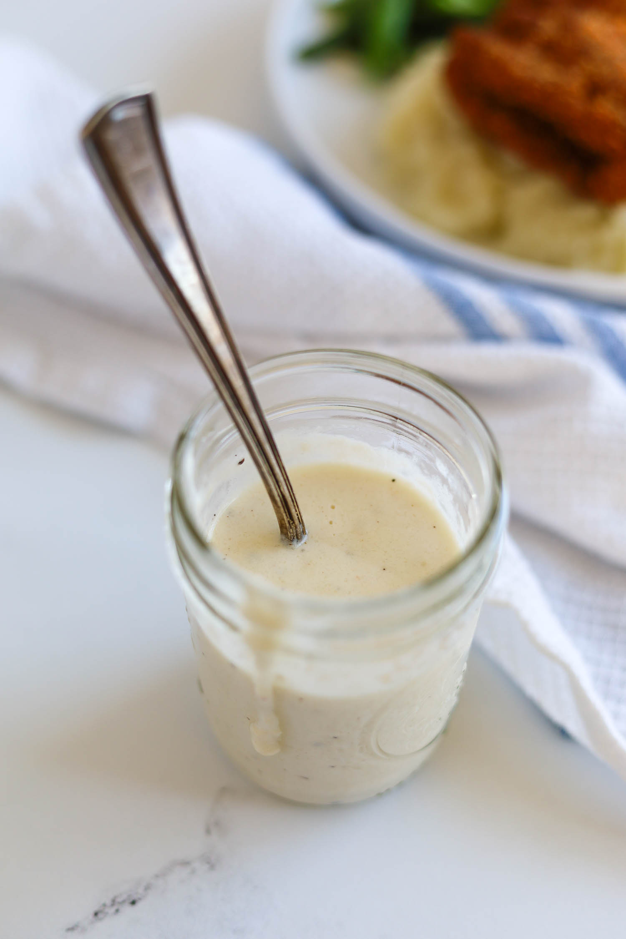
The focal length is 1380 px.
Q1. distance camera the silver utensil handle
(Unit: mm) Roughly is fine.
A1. 288 millimetres

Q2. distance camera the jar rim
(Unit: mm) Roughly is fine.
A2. 267 millimetres

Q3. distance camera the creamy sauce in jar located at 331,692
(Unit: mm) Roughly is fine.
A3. 291 millimetres

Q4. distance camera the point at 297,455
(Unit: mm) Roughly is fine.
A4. 343 millimetres

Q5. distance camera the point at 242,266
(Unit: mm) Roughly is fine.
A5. 401 millimetres

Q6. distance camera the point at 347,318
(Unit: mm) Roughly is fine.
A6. 401 millimetres

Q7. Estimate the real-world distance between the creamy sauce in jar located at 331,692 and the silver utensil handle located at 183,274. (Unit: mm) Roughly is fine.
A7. 93 millimetres

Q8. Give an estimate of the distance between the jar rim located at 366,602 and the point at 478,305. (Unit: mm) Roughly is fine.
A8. 152 millimetres

